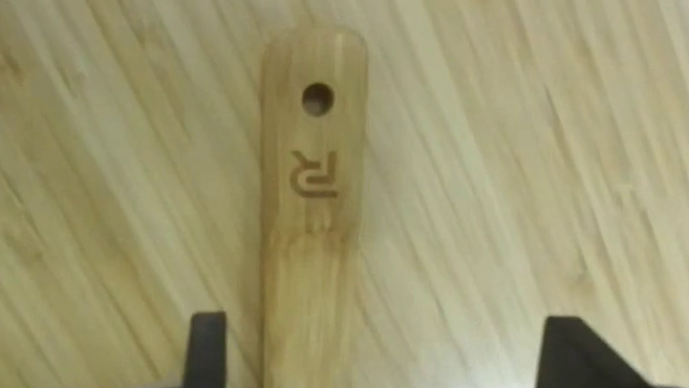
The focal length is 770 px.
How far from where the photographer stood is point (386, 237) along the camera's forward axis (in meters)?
0.21

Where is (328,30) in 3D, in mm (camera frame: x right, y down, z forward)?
(-4, -40, 193)

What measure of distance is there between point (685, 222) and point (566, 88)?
0.05 m

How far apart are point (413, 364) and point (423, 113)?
7.0 cm

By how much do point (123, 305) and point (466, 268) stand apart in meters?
0.09

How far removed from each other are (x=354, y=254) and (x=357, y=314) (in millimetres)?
20

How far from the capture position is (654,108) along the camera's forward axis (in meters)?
0.22

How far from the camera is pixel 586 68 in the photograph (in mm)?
217

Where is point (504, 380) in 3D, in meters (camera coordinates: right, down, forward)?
(0.046, 0.054, 0.226)

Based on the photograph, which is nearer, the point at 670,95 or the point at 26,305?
the point at 26,305

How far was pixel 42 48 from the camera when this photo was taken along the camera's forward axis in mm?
182

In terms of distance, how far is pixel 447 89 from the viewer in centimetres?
20.9

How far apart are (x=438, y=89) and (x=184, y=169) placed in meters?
0.07

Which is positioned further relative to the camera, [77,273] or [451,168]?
[451,168]

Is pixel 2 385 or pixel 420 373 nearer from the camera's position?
pixel 2 385

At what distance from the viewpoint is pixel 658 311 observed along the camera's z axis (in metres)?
0.23

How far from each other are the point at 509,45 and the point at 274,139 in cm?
6.7

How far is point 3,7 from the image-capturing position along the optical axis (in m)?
0.18

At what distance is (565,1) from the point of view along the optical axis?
8.38 inches

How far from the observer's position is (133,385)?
199 millimetres

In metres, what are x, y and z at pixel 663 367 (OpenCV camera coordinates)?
(0.093, 0.052, 0.237)
